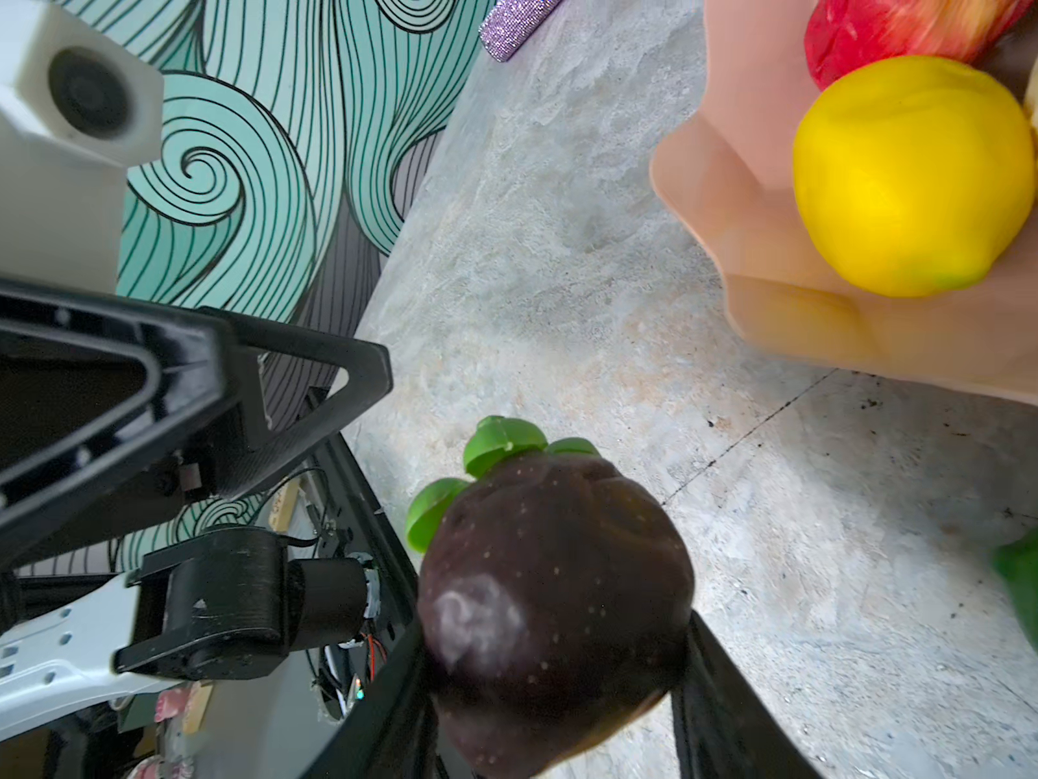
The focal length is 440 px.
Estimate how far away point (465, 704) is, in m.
0.071
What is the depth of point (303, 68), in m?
0.461
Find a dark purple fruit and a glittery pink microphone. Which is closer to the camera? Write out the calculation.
Dark purple fruit: at (557, 572), depth ≈ 7.2 cm
Glittery pink microphone: at (505, 39), depth ≈ 43.1 cm
Depths: 7.2 < 43.1
Answer: dark purple fruit
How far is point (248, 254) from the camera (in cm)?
49.6
